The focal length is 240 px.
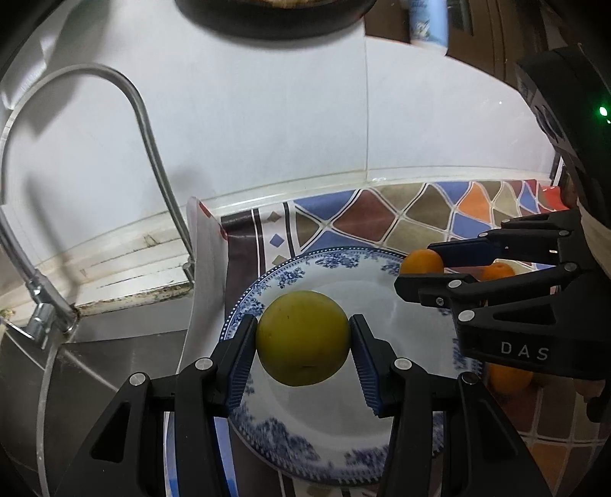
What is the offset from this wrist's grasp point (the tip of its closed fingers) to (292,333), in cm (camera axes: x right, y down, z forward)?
(-0.4, -0.4, -3.6)

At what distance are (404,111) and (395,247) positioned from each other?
0.18 meters

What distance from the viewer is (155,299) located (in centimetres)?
25.0

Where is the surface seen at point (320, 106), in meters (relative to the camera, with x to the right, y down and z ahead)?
(0.021, -0.174, 0.226)

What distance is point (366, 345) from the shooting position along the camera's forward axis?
0.09m

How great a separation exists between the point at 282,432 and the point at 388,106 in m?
0.35

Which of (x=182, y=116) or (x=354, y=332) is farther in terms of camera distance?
(x=182, y=116)

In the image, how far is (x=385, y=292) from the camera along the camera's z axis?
0.21 m

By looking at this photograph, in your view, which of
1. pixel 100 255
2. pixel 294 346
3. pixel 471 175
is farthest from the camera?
pixel 471 175

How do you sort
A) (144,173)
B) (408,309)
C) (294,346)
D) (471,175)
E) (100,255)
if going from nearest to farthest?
(294,346)
(408,309)
(144,173)
(100,255)
(471,175)

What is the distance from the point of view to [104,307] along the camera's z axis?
9.38 inches

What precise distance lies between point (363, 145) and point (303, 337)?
26.2cm

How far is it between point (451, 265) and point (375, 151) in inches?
7.91

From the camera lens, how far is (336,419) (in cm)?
13.1

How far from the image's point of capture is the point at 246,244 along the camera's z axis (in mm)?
278

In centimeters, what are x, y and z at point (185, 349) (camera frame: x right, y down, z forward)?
(-8.5, 6.5, 14.5)

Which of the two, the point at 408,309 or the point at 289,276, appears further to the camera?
the point at 289,276

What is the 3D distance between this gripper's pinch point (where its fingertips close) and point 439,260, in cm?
9.6

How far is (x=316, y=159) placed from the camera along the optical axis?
0.886 feet

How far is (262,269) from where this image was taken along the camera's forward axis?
253 mm

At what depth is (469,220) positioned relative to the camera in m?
0.29

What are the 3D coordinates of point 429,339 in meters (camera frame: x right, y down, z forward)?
(0.105, 0.066, 0.167)

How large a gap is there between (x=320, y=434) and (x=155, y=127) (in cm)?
32.2

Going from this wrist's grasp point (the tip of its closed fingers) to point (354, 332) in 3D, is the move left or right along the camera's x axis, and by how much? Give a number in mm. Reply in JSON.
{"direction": "right", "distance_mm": 25}

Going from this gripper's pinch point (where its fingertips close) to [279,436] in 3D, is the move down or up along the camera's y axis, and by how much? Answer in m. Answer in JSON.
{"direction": "down", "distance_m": 0.079}

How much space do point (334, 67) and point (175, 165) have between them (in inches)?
8.46

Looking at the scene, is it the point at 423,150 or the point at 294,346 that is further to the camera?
the point at 423,150
